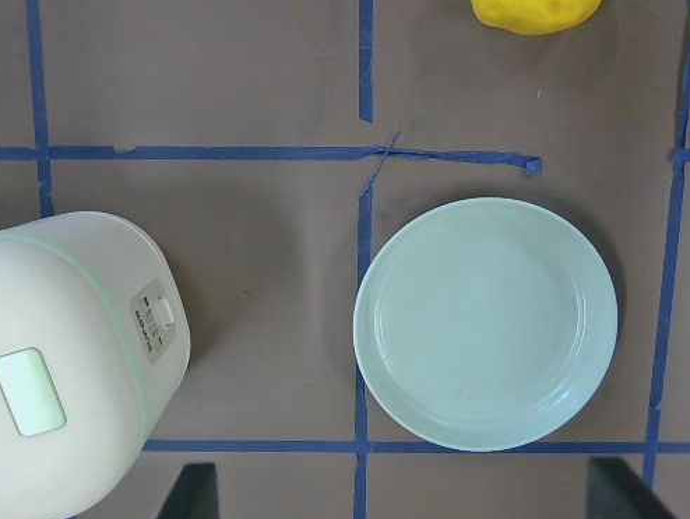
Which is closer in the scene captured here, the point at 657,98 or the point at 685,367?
the point at 657,98

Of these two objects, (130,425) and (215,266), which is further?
(215,266)

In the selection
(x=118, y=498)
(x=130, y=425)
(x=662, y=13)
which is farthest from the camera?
(x=118, y=498)

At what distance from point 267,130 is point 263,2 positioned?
3.63 inches

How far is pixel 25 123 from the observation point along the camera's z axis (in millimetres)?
487

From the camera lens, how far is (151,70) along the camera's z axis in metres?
0.476

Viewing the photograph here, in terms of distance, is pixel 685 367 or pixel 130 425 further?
pixel 685 367

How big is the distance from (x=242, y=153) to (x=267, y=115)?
3.4cm

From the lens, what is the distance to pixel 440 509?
54.6cm

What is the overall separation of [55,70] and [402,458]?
0.406m

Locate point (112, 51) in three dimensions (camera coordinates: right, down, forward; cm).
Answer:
(-17.1, -15.3, 47.4)

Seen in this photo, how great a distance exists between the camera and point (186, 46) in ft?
1.548

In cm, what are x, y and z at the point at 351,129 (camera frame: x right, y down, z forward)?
(0.5, -9.8, 48.2)

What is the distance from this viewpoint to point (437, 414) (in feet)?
1.687

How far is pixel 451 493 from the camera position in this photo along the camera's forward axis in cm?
54.3

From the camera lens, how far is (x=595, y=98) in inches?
18.64

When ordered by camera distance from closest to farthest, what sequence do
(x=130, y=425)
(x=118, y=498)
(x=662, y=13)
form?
(x=130, y=425)
(x=662, y=13)
(x=118, y=498)

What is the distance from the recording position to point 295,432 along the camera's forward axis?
53.5cm

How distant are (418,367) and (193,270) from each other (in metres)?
0.192

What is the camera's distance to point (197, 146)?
487mm

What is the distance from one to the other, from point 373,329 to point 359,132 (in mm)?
150

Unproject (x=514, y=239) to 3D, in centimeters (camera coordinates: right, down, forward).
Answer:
(12.8, -1.5, 48.5)

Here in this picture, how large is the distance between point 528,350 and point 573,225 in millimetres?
103
